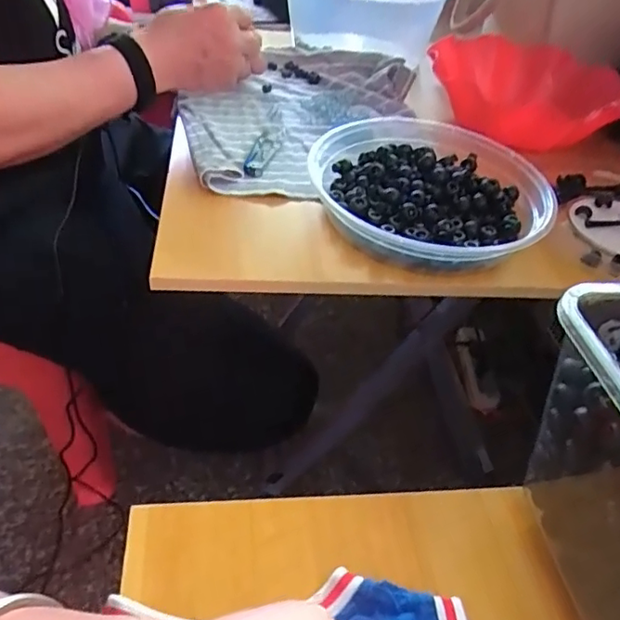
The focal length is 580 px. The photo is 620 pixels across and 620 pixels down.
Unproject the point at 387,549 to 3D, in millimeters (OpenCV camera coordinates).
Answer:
(44, 138, 330)

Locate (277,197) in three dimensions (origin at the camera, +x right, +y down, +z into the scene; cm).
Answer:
(-3.0, -10.4, 53.3)

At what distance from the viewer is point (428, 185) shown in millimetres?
536

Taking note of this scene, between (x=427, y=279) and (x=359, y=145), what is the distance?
0.629ft

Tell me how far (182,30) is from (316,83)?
0.788ft

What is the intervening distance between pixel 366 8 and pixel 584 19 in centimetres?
34.9

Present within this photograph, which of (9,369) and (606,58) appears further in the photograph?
(606,58)

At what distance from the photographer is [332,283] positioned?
0.445 m

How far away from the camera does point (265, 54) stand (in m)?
0.827

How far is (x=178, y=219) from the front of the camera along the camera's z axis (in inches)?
19.11

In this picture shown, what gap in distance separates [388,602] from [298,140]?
1.562 ft

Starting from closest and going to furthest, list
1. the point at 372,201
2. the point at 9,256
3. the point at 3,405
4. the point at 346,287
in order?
1. the point at 346,287
2. the point at 372,201
3. the point at 9,256
4. the point at 3,405

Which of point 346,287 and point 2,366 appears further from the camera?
point 2,366

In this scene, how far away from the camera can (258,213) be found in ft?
1.689

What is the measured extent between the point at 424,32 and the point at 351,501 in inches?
38.27

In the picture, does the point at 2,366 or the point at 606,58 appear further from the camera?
the point at 606,58

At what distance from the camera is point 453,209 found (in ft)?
1.739

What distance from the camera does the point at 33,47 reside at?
591mm

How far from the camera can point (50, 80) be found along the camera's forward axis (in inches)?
20.52

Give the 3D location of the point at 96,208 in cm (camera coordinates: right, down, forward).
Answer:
(-27.3, -13.0, 73.7)

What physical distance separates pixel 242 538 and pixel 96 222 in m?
0.508

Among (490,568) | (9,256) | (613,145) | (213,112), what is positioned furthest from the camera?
(613,145)

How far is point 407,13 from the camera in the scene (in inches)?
39.61
